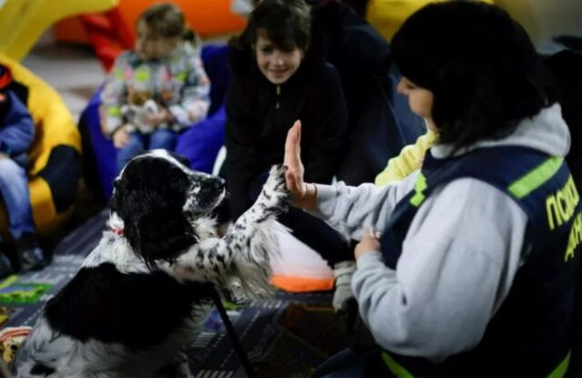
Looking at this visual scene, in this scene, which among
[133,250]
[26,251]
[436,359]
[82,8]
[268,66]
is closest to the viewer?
[436,359]

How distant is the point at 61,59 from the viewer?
6.57 m

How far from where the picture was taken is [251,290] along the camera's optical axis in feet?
6.97

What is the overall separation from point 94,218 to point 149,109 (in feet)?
2.22

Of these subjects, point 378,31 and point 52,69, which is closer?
point 378,31

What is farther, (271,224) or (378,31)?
(378,31)

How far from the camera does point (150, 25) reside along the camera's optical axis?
364 centimetres

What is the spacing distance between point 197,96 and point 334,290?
4.99 feet

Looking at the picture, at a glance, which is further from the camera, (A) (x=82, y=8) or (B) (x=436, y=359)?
(A) (x=82, y=8)

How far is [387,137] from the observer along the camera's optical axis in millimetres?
2834

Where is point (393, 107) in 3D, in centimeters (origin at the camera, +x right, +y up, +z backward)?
(43, 34, -286)

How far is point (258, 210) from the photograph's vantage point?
1.98 metres

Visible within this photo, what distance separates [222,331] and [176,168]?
87 cm

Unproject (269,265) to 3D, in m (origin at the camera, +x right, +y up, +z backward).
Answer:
(-0.07, -0.23, -2.09)

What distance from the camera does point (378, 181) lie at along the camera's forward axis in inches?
93.4

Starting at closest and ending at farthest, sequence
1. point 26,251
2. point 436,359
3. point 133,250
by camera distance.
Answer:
1. point 436,359
2. point 133,250
3. point 26,251

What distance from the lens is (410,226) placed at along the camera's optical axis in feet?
4.41

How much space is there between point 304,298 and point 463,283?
1677 millimetres

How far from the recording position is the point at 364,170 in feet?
9.16

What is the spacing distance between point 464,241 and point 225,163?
6.37ft

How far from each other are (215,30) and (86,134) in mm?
2437

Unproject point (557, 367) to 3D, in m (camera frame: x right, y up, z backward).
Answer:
(0.59, -0.40, -1.51)

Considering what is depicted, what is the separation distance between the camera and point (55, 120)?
12.2 ft
